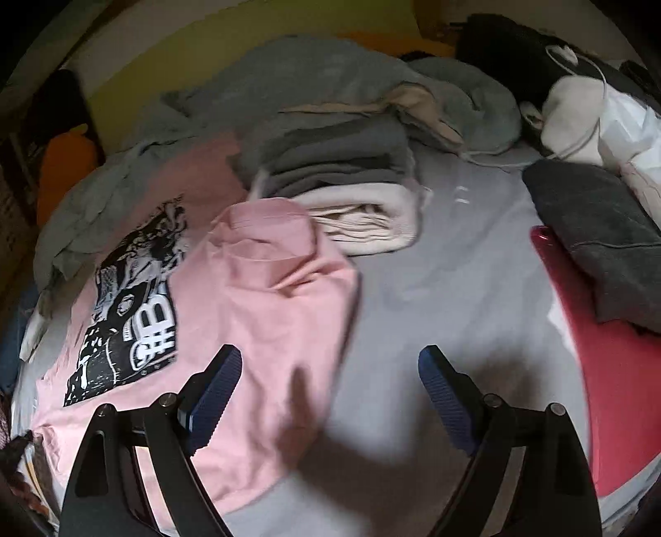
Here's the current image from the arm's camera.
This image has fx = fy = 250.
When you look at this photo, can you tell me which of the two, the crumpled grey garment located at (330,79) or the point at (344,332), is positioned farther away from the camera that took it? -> the crumpled grey garment located at (330,79)
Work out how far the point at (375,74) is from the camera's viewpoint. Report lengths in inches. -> approximately 13.4 in
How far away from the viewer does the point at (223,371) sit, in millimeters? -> approximately 92 mm
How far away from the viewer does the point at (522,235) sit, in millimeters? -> approximately 177 mm
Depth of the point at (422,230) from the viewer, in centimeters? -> approximately 22.0 cm
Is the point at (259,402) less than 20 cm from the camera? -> yep
